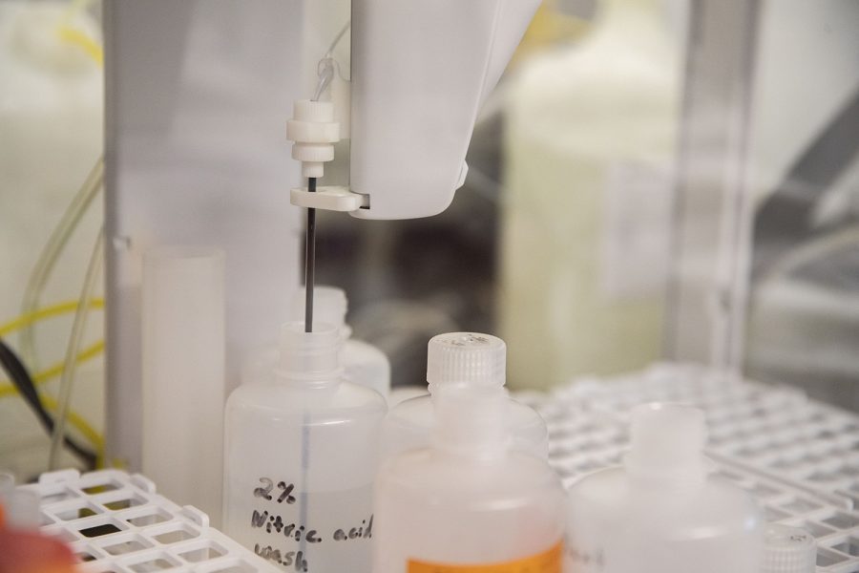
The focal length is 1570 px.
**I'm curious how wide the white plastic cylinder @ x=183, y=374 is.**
About 1.1 inches, judging by the image.

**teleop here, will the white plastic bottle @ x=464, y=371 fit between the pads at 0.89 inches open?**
No

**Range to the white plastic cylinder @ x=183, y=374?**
Close to 21.4 inches.

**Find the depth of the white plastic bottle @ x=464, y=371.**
Roughly 18.6 inches.

